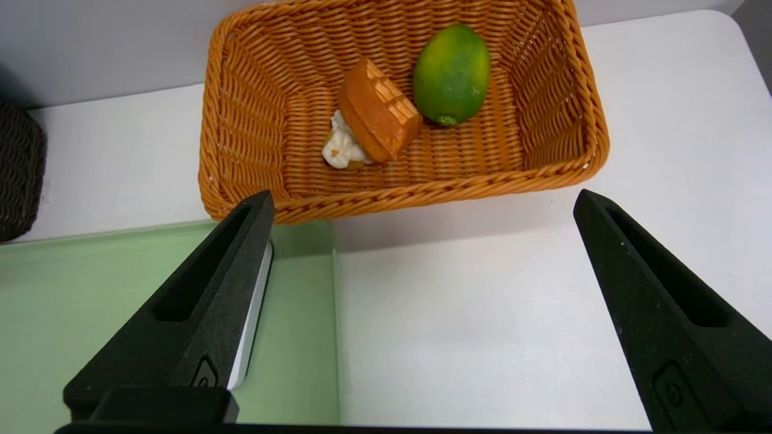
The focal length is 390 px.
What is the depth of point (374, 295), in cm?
33.9
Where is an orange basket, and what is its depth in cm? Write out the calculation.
Location: (422, 191)
Endpoints: (202, 122), (594, 78)
Span in the image = √((594 − 202)² + (122 − 78)²) = 394 px
True span ≈ 29.5 cm
Distance from the camera = focal length × true span / span in the image = 390 × 29.5 / 394 = 29.2 cm
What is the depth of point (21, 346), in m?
0.36
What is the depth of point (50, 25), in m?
0.34
